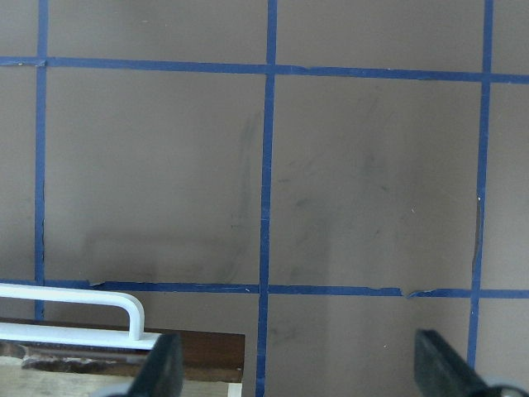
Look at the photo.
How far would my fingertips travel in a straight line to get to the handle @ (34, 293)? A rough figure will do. 0.21 m
